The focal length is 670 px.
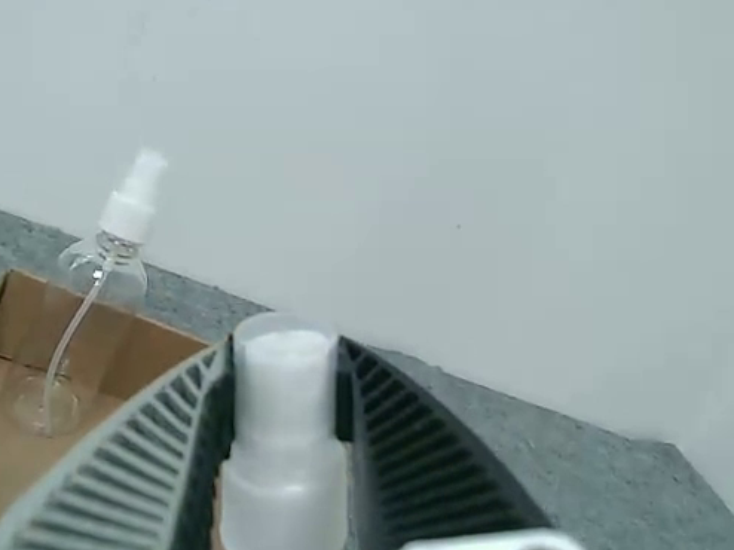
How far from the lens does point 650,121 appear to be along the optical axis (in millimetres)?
595

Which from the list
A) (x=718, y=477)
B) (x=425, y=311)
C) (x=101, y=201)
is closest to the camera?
(x=101, y=201)

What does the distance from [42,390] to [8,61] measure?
0.241m

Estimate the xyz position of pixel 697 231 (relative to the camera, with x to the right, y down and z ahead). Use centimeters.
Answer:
(32.4, -4.4, 67.8)

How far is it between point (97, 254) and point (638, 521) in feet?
1.751

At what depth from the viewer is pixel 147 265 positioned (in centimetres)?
54.1

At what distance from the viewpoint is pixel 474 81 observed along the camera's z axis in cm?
53.5

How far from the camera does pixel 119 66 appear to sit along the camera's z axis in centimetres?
45.8

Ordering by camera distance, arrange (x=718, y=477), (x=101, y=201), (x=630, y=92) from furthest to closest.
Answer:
(x=718, y=477) > (x=630, y=92) > (x=101, y=201)

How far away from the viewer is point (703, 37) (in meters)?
0.564

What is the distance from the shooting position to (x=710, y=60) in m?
0.578

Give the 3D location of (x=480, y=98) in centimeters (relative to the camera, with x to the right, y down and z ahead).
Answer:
(9.2, -14.3, 54.4)

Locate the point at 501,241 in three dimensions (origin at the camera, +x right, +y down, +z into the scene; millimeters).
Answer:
(124, -31, 625)

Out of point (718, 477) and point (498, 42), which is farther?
point (718, 477)

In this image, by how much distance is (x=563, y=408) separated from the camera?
762 millimetres

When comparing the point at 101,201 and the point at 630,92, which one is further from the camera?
the point at 630,92

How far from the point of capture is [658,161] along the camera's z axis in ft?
2.039

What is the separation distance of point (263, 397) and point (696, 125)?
0.598 metres

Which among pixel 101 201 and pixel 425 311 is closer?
pixel 101 201

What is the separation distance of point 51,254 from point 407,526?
45.6cm

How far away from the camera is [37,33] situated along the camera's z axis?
0.434 metres

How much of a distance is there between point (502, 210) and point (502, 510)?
538 millimetres

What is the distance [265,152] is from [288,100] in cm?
4.5
